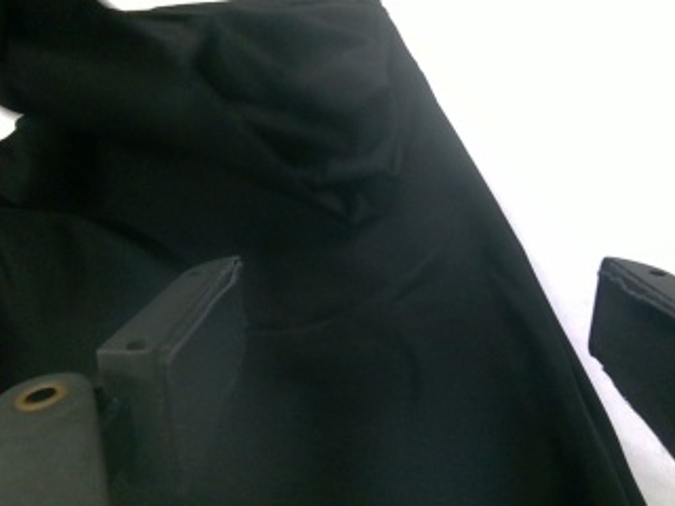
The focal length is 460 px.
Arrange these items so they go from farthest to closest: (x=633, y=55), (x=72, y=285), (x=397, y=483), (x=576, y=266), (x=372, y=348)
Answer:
1. (x=633, y=55)
2. (x=72, y=285)
3. (x=576, y=266)
4. (x=372, y=348)
5. (x=397, y=483)

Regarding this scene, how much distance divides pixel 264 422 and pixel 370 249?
0.06 m

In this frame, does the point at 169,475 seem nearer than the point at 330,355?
Yes

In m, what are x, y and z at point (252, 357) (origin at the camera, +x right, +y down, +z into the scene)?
(-0.025, 0.031, 0.137)

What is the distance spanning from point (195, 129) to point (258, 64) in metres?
0.04

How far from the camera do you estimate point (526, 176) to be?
177mm

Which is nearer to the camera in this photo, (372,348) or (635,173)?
(372,348)

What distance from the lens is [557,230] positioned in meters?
0.16

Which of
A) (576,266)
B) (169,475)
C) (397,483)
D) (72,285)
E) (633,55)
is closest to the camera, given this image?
(169,475)

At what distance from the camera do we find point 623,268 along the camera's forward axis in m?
0.08

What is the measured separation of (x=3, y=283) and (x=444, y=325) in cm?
15.8

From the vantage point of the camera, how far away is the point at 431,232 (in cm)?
15.3

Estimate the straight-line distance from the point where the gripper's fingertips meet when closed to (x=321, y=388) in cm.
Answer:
3.8

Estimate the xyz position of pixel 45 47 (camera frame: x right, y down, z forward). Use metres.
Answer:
(-0.115, -0.082, 0.192)

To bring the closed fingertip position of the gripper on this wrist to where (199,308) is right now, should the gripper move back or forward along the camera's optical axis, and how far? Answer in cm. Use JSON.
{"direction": "back", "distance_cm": 3.5}

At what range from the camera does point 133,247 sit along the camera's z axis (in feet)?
0.58

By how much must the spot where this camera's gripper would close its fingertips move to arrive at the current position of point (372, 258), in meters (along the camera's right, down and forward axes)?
(-0.007, -0.005, 0.039)

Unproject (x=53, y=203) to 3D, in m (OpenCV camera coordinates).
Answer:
(-0.114, -0.020, 0.195)

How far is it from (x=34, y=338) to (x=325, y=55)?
0.15m

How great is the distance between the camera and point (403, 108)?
7.25 inches

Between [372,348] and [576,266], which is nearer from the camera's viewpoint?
[372,348]

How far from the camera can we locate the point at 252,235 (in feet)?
0.56

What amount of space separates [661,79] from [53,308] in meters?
0.27

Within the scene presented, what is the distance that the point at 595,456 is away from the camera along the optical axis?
3.91 inches

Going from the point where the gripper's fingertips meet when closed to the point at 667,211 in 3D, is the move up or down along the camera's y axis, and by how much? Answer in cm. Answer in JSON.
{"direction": "up", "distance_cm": 2.1}

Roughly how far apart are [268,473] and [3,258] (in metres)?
0.14

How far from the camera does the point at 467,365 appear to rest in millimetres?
115
